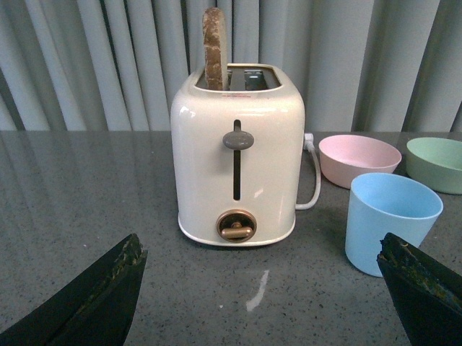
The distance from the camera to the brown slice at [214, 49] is eleven inches.
